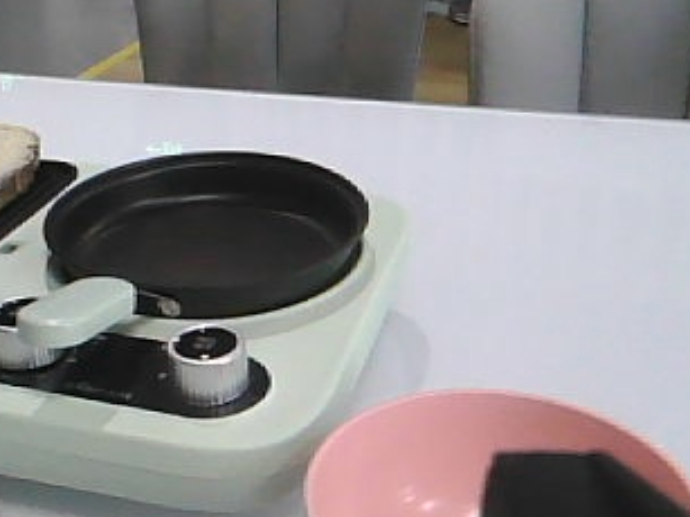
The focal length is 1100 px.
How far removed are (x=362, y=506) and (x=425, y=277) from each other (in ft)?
0.852

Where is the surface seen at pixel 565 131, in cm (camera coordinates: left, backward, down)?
(-16.8, -88.2, -9.8)

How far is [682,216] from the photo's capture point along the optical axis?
0.738 metres

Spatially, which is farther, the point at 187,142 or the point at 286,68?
the point at 286,68

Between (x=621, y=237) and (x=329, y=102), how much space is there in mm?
325

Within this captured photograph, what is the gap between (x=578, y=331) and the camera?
606 millimetres

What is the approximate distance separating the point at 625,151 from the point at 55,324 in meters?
0.546

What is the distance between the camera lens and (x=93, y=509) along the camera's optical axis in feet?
1.522

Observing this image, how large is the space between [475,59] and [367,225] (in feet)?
2.611

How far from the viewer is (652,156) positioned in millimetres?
834

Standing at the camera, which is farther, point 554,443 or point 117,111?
point 117,111

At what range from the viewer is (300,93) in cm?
188.7

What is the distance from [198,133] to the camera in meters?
0.883

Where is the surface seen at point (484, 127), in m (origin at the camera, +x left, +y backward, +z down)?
(-0.108, -0.887, -0.103)

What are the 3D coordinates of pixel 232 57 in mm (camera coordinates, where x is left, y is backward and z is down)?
(188, -1842, -338)

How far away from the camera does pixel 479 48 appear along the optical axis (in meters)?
1.281

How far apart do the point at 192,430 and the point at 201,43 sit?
1.467 meters

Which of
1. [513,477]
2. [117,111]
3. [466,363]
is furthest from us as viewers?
[117,111]

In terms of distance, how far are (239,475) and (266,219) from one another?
210 millimetres

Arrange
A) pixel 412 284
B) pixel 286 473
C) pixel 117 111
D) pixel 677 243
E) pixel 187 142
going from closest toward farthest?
pixel 286 473
pixel 412 284
pixel 677 243
pixel 187 142
pixel 117 111

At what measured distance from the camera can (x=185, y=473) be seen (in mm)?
414

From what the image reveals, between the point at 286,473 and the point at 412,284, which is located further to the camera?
the point at 412,284

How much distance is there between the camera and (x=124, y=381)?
1.454 ft
